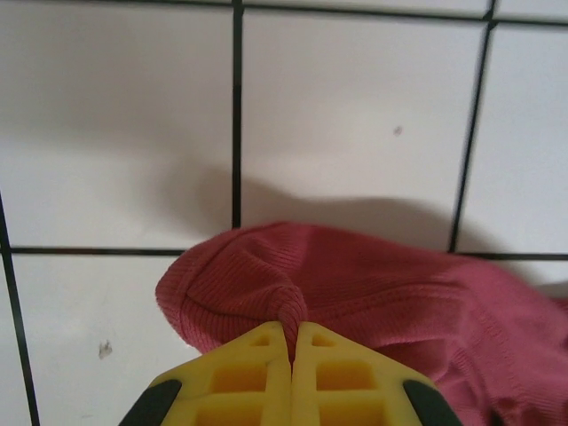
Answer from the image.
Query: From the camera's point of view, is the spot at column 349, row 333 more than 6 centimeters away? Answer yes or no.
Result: yes
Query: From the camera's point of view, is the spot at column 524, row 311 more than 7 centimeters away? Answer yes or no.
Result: yes
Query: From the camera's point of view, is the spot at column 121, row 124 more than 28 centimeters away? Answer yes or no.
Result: no
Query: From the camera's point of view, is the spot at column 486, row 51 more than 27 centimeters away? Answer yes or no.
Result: no
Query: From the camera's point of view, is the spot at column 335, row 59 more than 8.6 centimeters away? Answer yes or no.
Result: yes
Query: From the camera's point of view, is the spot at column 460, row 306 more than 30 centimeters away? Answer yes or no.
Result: no
